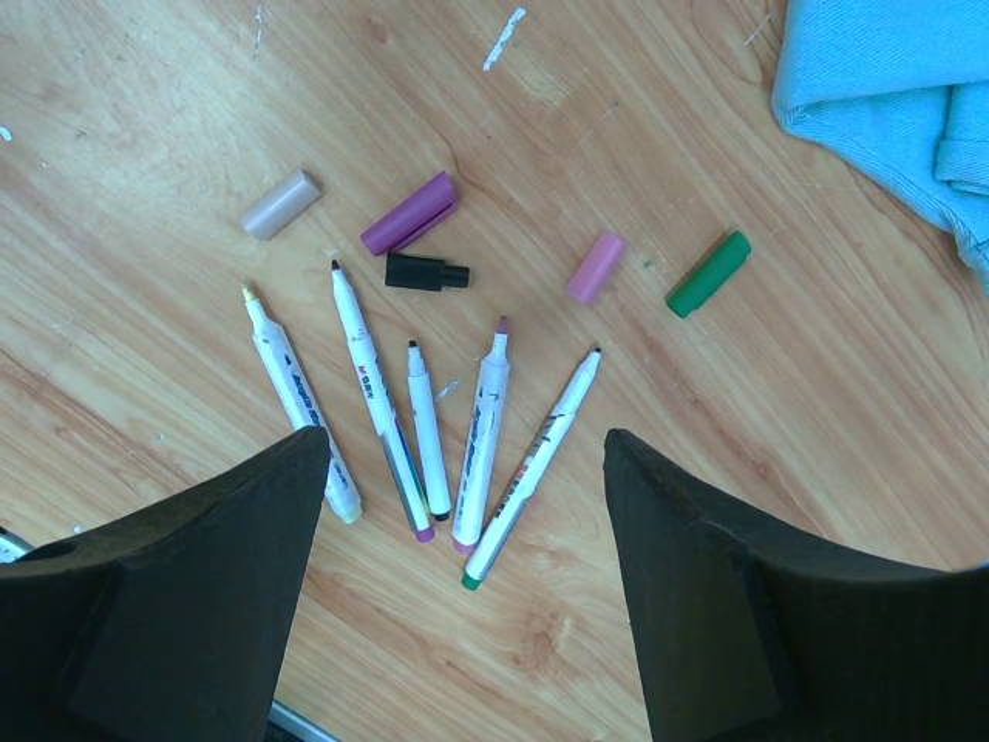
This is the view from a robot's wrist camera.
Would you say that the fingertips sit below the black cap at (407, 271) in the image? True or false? true
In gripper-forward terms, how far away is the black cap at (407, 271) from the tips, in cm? roughly 10.1 cm
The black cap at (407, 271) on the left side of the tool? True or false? true
